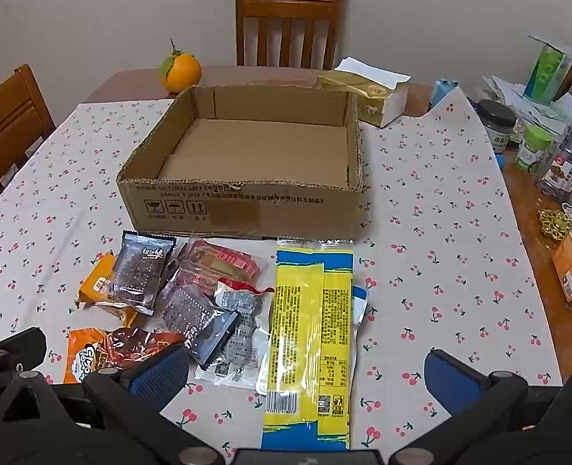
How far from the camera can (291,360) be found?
0.275 meters

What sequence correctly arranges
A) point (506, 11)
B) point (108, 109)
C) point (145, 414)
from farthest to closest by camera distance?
point (506, 11) → point (108, 109) → point (145, 414)

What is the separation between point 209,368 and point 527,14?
5.100 feet

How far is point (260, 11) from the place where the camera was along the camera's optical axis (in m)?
1.142

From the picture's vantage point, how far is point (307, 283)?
0.307m

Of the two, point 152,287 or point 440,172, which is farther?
point 440,172

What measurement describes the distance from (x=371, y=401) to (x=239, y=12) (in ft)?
4.270

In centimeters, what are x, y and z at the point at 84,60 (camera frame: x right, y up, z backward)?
(-93.0, 80.1, -136.9)

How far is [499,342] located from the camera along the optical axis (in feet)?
1.029

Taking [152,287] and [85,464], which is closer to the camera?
[85,464]

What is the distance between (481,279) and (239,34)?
3.954ft

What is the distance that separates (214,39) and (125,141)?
38.49 inches

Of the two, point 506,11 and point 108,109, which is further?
point 506,11

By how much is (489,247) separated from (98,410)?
44.3 centimetres

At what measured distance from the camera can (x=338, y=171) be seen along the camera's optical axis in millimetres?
471

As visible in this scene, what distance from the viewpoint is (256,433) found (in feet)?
0.858

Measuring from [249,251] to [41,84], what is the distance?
5.901 feet

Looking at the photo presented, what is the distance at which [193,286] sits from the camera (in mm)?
331

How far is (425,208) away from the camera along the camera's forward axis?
445 mm

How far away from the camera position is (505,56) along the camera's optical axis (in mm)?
1159

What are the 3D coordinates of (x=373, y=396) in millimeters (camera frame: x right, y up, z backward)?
(73, -138, -282)

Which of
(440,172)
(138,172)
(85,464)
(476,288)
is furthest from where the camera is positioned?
(440,172)

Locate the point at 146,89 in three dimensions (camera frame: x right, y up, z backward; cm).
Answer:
(-29.1, 30.0, -68.4)
